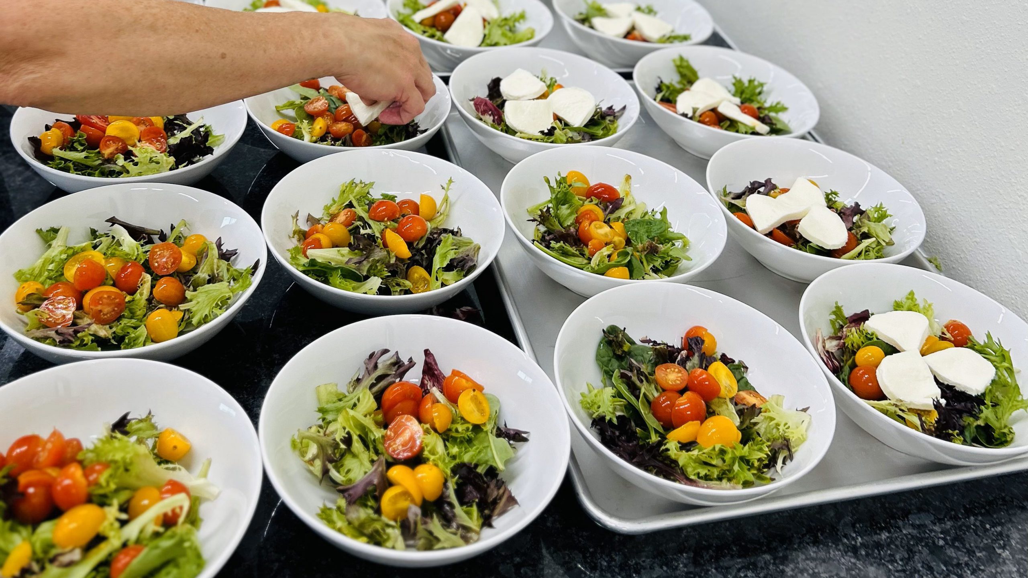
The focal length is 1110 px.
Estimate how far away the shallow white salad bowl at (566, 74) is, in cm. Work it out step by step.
Opposite edges: (459, 115), (629, 86)
Physical size ≈ 20.7 cm
Apparent size = √((629 − 459)² + (115 − 86)²) = 172 px
Distance = focal length × physical size / apparent size = 1110 × 20.7 / 172 = 133.6 cm
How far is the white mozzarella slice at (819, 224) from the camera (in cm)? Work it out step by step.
Opposite edges: (803, 217), (845, 244)
Physical size ≈ 5.1 cm
Apparent size = √((845 − 803)² + (244 − 217)²) = 50 px
Distance = focal length × physical size / apparent size = 1110 × 5.1 / 50 = 113.2 cm
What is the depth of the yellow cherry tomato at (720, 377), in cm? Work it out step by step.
Opposite edges: (715, 361), (731, 397)
Physical size ≈ 3.5 cm
Apparent size = √((731 − 715)² + (397 − 361)²) = 39 px
Distance = focal length × physical size / apparent size = 1110 × 3.5 / 39 = 99.6 cm
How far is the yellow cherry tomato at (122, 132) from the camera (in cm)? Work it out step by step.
Opposite edges: (107, 125), (138, 139)
Physical size ≈ 3.3 cm
Apparent size = √((138 − 107)² + (139 − 125)²) = 34 px
Distance = focal length × physical size / apparent size = 1110 × 3.3 / 34 = 107.7 cm
